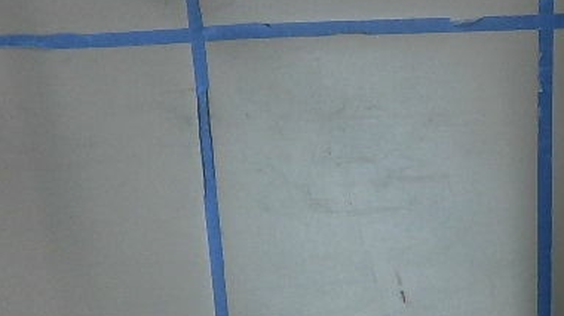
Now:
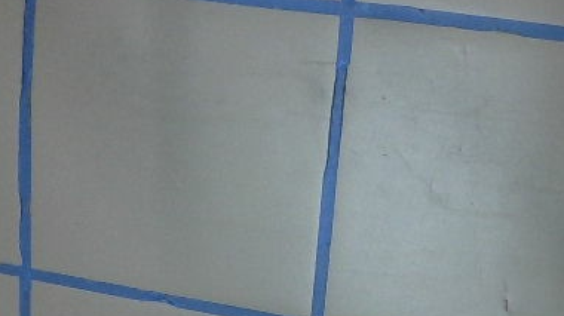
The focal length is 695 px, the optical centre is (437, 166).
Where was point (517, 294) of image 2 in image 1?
[411, 284]
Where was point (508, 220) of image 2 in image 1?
[388, 213]
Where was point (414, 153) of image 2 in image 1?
[287, 164]
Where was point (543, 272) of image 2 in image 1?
[432, 258]
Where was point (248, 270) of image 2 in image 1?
[149, 306]
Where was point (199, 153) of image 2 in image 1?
[80, 199]
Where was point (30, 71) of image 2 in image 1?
out of view
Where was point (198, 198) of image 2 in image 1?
[87, 243]
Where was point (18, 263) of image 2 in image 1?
out of view
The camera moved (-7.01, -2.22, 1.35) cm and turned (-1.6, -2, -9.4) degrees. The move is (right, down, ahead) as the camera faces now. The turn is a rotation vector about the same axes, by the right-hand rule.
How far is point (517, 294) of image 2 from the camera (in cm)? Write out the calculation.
In image 1: (411, 284)
Lens distortion: small
With the camera's turn undone = (411, 284) rotated by (1.6, 2, 9.4) degrees = (418, 260)
Disparity in x = 418 - 517 = -99 px
Pixels from centre = 418 - 437 = -19 px
Depth = (focal length * move right - pixels from centre * move ahead) / disparity = (695 * (-7.01) - (-19) * 1.35) / (-99) = (-4871.95 - (-25.65)) / (-99) = -4846.3 / (-99) = 49.0 cm
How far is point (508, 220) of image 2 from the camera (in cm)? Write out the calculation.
In image 1: (388, 213)
Lens distortion: small
With the camera's turn undone = (388, 213) rotated by (1.6, 2, 9.4) degrees = (407, 187)
Disparity in x = 407 - 508 = -101 px
Pixels from centre = 407 - 437 = -30 px
Depth = (focal length * move right - pixels from centre * move ahead) / disparity = (695 * (-7.01) - (-30) * 1.35) / (-101) = (-4871.95 - (-40.5)) / (-101) = -4831.45 / (-101) = 47.8 cm
